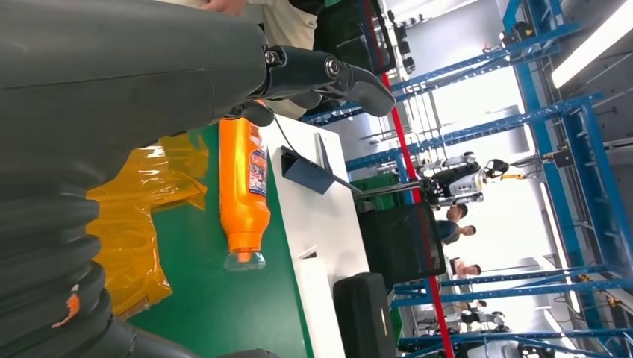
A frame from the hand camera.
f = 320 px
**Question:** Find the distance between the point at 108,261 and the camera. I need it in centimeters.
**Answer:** 34.0 centimeters

